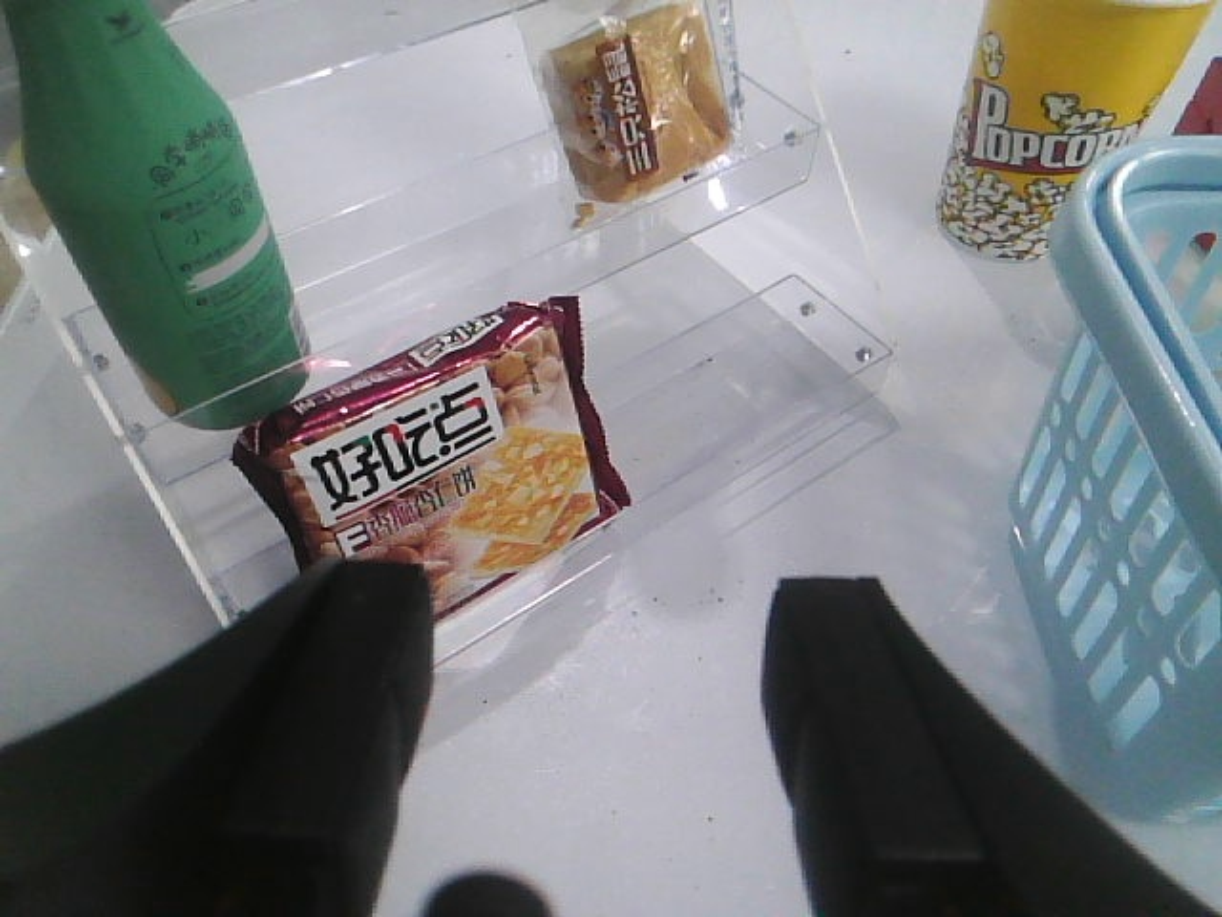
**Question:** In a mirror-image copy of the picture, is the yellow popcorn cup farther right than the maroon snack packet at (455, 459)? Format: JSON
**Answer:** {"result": "no"}

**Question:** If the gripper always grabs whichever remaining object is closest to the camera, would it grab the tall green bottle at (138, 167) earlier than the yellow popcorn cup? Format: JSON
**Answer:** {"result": "yes"}

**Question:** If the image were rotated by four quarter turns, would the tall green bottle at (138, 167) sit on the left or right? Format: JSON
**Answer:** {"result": "left"}

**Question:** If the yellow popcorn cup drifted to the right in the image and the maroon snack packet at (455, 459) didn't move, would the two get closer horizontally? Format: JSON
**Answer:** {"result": "no"}

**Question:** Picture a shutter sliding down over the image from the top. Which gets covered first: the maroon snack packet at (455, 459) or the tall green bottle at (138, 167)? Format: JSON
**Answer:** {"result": "the tall green bottle"}

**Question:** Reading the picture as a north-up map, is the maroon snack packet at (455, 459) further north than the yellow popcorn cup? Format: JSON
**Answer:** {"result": "no"}

